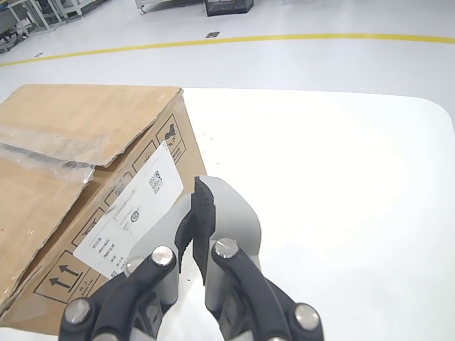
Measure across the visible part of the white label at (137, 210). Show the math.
True span ≈ 12.5 cm
Edge pixels: (92, 268), (174, 164)
Span in pixels = √((174 - 92)² + (268 - 164)²) = 132 px
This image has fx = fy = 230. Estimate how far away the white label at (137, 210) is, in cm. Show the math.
Distance = focal length · true span / span in pixels = 230 · 12.5 / 132 = 21.8 cm
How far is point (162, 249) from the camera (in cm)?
8.7
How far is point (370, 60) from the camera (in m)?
1.366
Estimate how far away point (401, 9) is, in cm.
164.9
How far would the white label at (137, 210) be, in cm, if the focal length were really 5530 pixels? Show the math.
Distance = focal length · true span / span in pixels = 5530 · 12.5 / 132 = 523.7 cm
